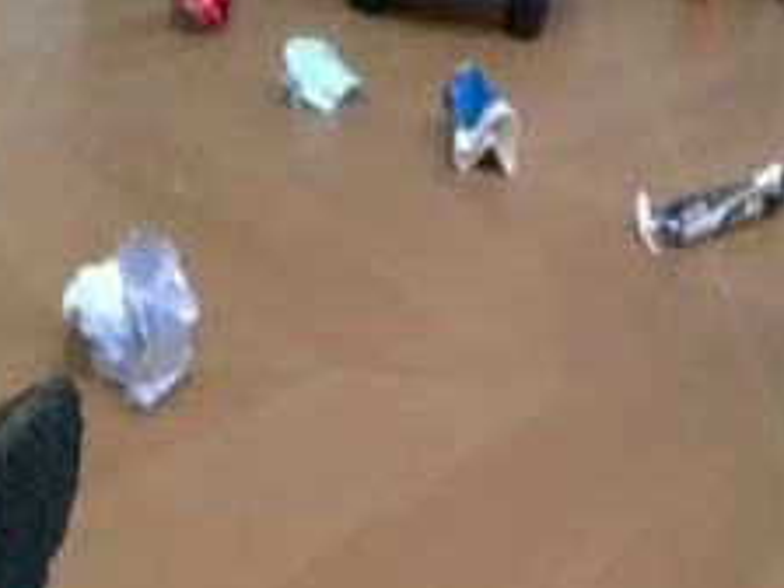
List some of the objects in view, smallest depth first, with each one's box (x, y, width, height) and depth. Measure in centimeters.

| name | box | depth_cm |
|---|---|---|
| crumpled white paper | [63, 231, 137, 179] | 89.6 |
| crumpled white paper | [284, 35, 76, 81] | 135.1 |

